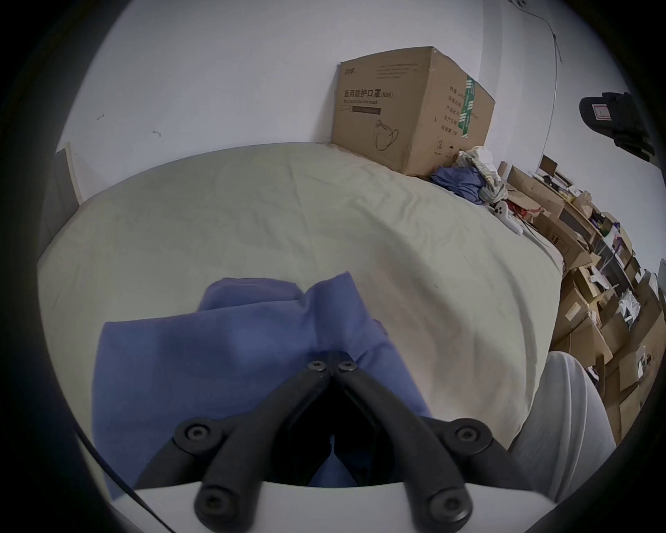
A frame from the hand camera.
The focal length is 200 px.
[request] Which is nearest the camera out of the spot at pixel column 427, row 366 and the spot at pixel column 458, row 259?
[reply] Closer: the spot at pixel column 427, row 366
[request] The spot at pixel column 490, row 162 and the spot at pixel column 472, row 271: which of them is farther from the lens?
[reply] The spot at pixel column 490, row 162 is farther.
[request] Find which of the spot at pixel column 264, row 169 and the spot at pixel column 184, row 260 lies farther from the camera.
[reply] The spot at pixel column 264, row 169, by depth.
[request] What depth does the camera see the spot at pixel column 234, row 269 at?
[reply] 19.8 cm or so.
